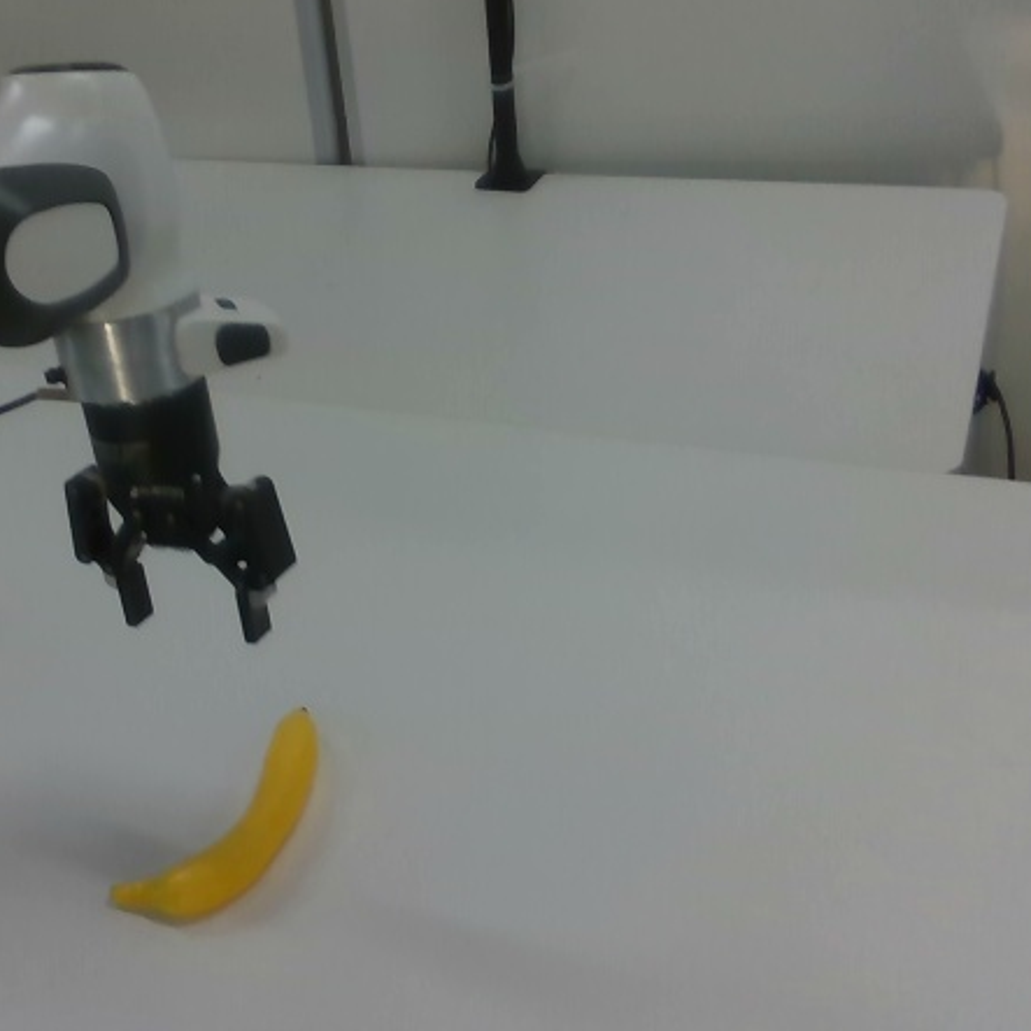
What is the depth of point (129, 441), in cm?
80.2
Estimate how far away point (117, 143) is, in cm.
73.7
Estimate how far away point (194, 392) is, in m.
0.816
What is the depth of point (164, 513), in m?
0.835
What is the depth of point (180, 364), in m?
0.789
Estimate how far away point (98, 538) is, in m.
0.908
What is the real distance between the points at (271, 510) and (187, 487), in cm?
5.1
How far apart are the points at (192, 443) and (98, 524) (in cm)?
11.6
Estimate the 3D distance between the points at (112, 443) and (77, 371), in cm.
4.7
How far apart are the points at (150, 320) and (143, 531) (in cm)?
15.1
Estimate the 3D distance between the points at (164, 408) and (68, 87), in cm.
18.3
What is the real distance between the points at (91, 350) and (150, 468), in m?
0.078
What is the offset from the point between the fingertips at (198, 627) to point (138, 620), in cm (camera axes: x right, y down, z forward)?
-4.0, -0.3, 1.6
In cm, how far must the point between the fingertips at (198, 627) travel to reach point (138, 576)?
5.2
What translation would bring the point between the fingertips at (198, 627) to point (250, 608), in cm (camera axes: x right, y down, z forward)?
3.4, -1.6, -3.9
